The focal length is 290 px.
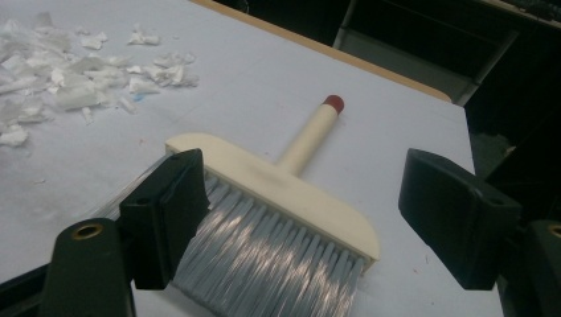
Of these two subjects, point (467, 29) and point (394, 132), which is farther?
point (467, 29)

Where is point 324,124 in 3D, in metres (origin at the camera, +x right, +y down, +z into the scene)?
(0.044, -0.033, 0.280)

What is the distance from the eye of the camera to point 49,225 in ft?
0.537

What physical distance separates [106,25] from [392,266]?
0.409 meters

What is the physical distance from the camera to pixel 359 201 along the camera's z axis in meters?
0.238

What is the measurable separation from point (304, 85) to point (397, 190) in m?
0.174

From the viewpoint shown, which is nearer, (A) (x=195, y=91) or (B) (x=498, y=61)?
(A) (x=195, y=91)

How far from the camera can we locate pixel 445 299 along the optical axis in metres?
0.190

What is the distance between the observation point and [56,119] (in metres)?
0.222

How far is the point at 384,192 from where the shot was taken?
253mm

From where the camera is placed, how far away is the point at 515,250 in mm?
63

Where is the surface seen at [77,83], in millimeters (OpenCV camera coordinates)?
(-183, -67, 258)

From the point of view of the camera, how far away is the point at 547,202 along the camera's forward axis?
109.2 centimetres

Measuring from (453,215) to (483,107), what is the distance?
192.4 centimetres

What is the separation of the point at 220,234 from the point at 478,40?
65.70 inches

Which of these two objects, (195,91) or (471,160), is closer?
(195,91)

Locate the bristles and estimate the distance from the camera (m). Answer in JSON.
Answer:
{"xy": [265, 263], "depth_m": 0.162}

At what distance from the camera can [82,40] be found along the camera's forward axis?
0.315m
